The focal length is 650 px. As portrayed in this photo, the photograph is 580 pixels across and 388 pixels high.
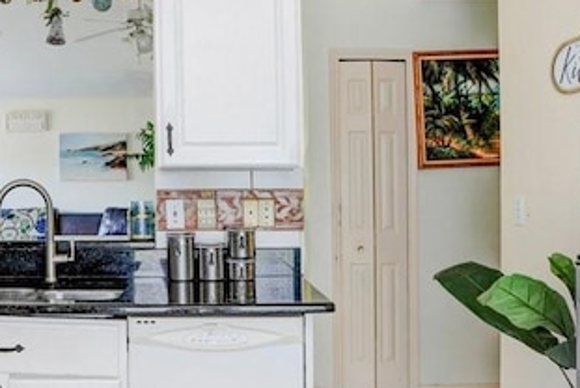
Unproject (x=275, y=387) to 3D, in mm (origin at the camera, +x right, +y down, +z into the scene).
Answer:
(-55, 628, 2138)

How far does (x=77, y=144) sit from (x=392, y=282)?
12.2 ft

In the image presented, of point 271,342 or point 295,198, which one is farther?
point 295,198

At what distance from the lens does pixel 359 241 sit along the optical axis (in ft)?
13.3

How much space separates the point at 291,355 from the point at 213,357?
256 mm

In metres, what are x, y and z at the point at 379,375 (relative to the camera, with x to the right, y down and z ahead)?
(0.52, 1.10, 4.07)

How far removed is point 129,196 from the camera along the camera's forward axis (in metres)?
6.49

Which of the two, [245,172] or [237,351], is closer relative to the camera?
[237,351]

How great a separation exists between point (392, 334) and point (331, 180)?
40.0 inches

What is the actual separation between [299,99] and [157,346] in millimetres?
1015

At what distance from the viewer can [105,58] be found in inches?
209

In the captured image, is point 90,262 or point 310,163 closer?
point 90,262

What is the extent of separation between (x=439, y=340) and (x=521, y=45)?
196cm

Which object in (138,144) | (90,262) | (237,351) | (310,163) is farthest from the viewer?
(138,144)

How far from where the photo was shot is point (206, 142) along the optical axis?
236 cm

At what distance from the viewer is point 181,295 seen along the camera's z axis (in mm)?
2233

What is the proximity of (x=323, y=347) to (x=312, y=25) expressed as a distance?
1.94 meters

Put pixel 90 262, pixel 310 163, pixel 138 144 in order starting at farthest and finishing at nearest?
pixel 138 144
pixel 310 163
pixel 90 262

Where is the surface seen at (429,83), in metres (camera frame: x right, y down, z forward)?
(0.82, -0.67, 4.04)

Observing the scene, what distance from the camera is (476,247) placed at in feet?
13.5

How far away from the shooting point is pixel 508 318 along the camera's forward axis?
201cm

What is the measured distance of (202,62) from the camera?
2.36 metres

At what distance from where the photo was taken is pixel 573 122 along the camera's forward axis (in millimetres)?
2514
